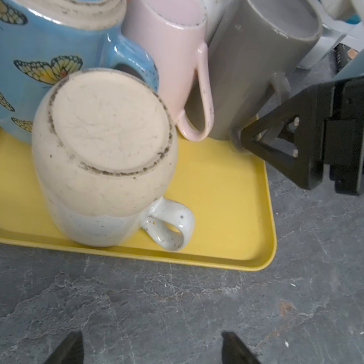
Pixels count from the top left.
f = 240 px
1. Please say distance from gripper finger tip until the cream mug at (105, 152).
8.5cm
